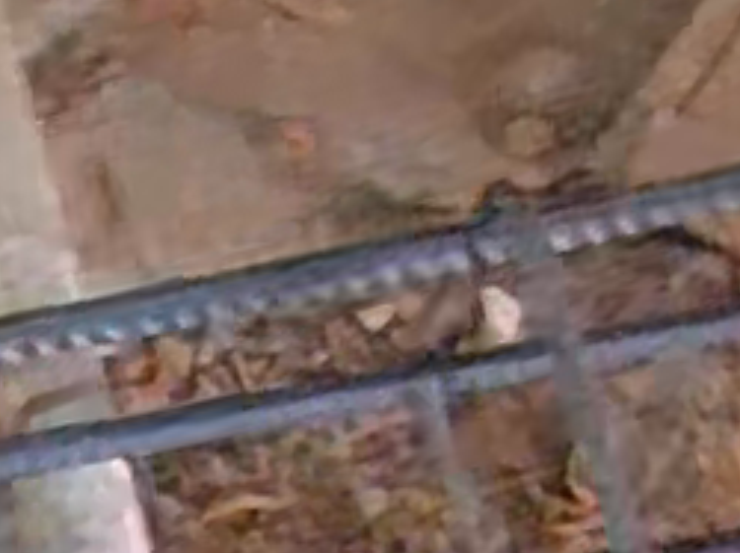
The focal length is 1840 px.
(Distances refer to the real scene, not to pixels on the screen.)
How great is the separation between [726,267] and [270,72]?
40.5 centimetres

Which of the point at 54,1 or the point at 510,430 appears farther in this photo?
the point at 54,1

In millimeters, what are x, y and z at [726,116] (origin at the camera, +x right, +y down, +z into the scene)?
(303, -136, 1603)

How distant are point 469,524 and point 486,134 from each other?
0.324 m

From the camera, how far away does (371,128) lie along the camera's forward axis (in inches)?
60.19

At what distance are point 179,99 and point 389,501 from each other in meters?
0.384

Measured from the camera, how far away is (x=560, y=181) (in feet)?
4.916

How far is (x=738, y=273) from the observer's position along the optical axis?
1496 mm

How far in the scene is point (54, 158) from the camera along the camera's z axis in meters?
1.528

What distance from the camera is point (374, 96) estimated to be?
1.544 m

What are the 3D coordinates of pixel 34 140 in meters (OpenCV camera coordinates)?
(-0.280, -0.114, 1.524)

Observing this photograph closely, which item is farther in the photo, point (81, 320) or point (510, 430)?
point (510, 430)

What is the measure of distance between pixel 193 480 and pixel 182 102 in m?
0.333

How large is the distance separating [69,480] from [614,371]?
0.881 m

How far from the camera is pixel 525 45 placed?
153.3 centimetres

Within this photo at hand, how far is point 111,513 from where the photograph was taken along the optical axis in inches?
23.16

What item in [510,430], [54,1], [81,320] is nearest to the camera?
[81,320]

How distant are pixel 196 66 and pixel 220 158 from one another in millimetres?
86

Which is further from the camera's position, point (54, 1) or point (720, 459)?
point (54, 1)

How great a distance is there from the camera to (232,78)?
1548 millimetres

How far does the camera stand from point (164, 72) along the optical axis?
1553 mm

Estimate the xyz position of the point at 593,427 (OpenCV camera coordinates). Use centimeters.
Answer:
(17.0, 11.6, 142.1)

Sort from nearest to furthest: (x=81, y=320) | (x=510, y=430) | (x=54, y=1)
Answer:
(x=81, y=320) → (x=510, y=430) → (x=54, y=1)
